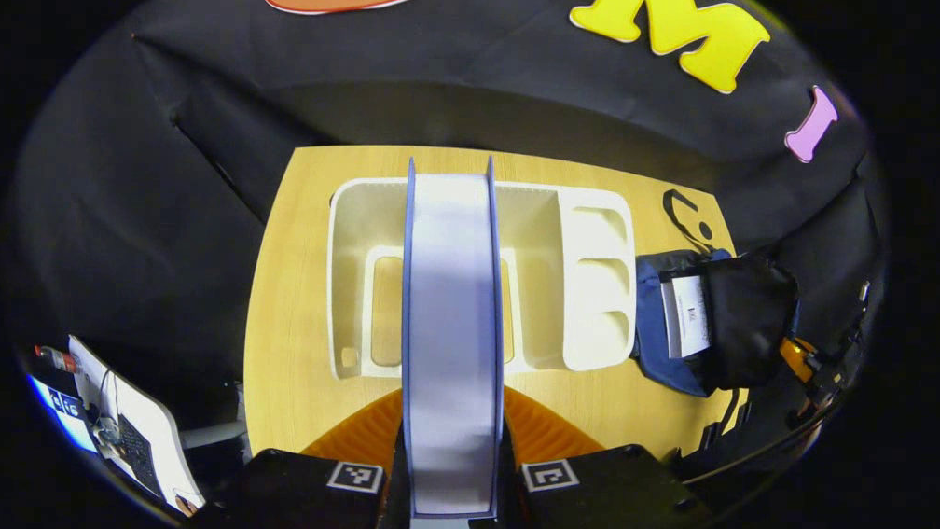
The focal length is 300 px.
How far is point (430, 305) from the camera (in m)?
0.117
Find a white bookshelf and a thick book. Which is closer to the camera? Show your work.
White bookshelf: at (588, 288), depth ~ 30.3 cm
Thick book: at (451, 336), depth ~ 11.3 cm
Comparison: 11.3 < 30.3
Closer: thick book
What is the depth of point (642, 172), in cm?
56.4
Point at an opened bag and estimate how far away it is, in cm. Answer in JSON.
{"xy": [654, 336], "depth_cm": 43.4}
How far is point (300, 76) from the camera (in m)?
0.307
